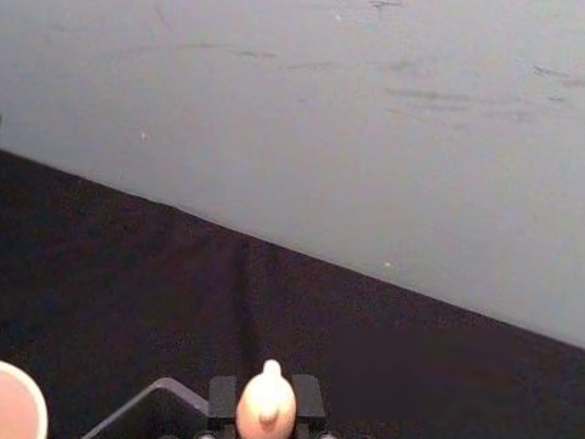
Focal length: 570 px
[request] Quick one: depth of the stirring spoon seen at (265, 421)?
[reply] Approximately 14 cm
[request] Looking at this photo, what's the depth of pixel (507, 178)?
[reply] Approximately 39 cm
[request] How much depth separates pixel (446, 413) from pixel (232, 105)?
[reply] Approximately 15 cm
[request] How far does the camera sit from pixel (72, 328)?
[reply] Approximately 42 cm
